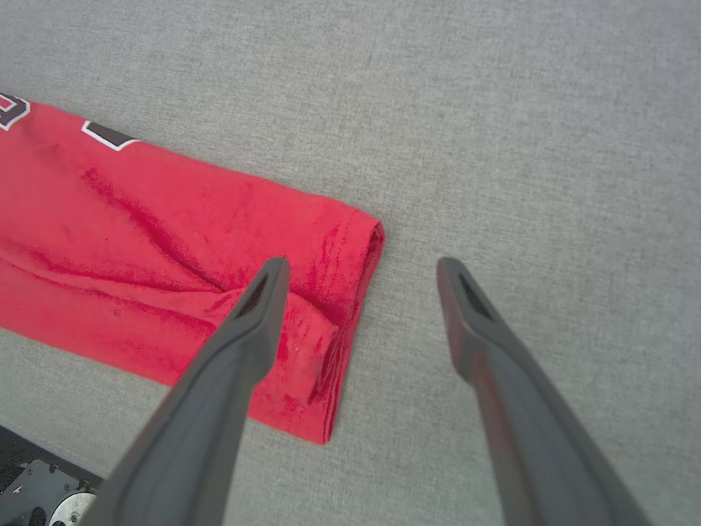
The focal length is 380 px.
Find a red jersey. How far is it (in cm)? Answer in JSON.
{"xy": [98, 227], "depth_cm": 19.5}
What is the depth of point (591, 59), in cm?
18.9
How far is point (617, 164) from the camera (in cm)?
17.5
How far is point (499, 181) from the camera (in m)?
0.181
